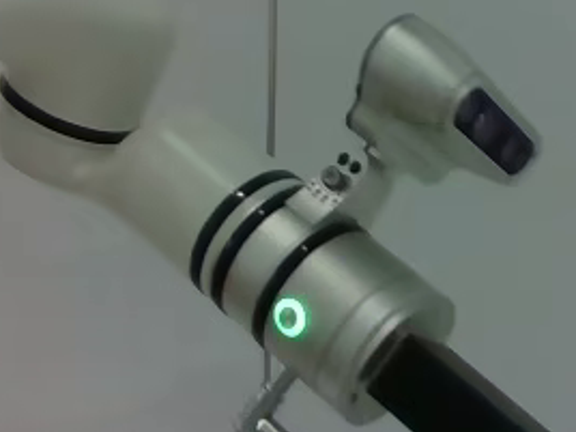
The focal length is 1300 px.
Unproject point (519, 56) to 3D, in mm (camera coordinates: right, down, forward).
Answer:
(137, -95, 765)

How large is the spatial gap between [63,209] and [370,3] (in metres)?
0.21

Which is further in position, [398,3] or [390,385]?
[398,3]

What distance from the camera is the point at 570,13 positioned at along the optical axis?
764 mm

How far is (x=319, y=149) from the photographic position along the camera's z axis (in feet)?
2.50

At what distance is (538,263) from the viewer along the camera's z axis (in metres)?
0.79

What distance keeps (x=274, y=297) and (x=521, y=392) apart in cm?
37.4

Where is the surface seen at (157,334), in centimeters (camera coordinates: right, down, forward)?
(-7.5, 6.9, 76.9)

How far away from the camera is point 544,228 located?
0.79 m

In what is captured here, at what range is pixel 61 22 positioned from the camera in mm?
479

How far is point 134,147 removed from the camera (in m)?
0.50

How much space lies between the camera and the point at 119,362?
2.523 ft

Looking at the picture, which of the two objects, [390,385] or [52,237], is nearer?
[390,385]

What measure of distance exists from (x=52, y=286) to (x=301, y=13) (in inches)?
8.26

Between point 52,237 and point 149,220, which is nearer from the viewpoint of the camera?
point 149,220

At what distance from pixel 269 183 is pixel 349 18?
0.29 meters

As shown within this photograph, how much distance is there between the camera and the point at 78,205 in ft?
2.47

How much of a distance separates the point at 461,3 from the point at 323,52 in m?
0.09

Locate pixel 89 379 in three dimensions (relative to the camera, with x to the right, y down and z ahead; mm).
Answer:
(-113, 94, 768)

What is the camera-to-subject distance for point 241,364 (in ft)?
2.55

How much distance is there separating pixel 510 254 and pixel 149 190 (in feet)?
1.14
